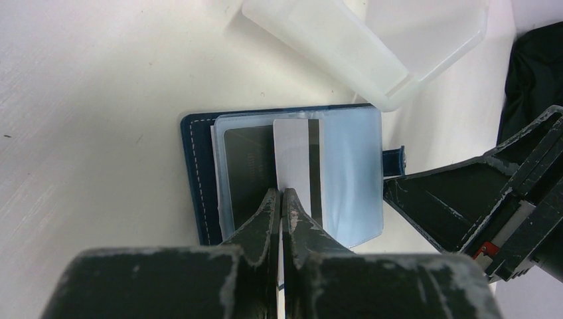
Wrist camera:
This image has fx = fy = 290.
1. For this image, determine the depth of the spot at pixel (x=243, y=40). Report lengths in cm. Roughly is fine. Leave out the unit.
15
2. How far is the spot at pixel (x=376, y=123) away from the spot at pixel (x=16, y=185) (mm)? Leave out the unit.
199
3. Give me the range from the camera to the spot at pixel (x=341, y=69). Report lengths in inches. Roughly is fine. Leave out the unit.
6
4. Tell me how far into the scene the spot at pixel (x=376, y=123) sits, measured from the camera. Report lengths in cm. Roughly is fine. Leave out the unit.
21
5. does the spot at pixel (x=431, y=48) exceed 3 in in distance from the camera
yes
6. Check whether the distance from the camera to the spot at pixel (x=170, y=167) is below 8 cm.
no
